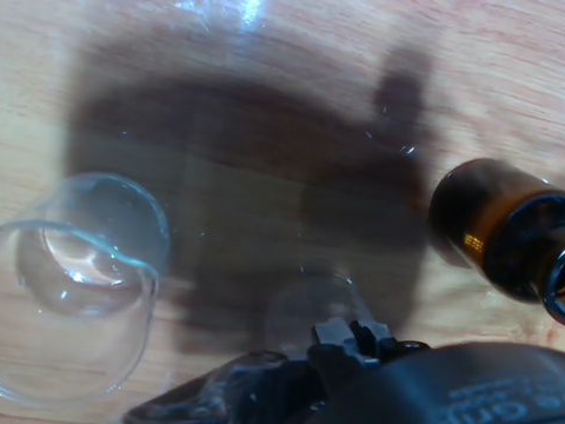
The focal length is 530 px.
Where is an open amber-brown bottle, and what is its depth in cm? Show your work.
Pixel: (524, 240)
Edges: (506, 295), (561, 189)
Apparent span = sqrt((561 - 506)^2 + (295 - 189)^2) = 119 px
Actual span: about 5.2 cm
Depth = focal length * actual span / apparent span = 530 * 5.2 / 119 = 23.2 cm
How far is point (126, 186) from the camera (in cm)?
29.1
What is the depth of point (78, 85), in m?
0.275
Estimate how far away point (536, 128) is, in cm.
29.8
